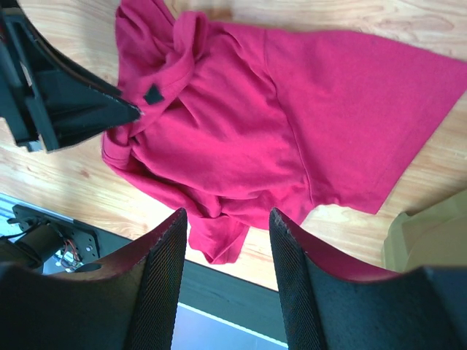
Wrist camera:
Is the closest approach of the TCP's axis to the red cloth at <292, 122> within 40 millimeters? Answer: no
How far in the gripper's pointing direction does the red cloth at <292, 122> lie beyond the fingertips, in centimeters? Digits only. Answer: 15.1
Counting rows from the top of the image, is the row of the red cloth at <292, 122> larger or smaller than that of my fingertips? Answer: smaller
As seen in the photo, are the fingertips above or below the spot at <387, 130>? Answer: below
